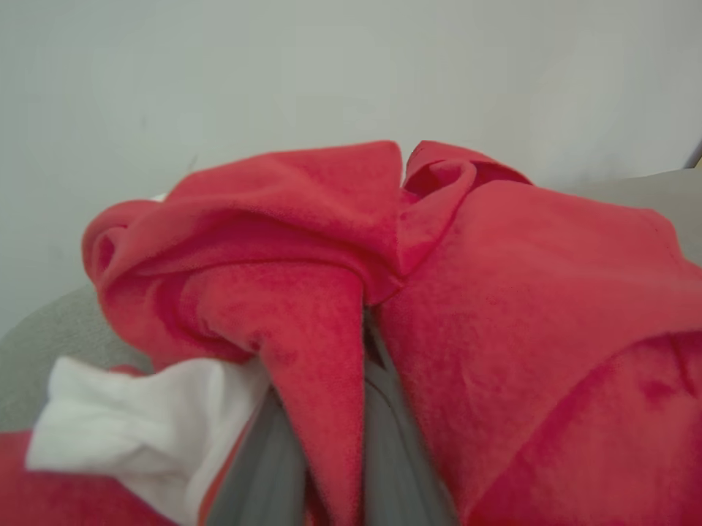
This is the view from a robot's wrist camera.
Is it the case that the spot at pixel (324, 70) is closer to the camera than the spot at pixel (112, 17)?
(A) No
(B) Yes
(A)
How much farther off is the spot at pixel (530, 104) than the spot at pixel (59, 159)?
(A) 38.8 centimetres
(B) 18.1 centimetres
(B)
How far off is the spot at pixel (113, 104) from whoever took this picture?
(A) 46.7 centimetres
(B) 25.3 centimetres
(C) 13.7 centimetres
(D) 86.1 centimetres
(B)
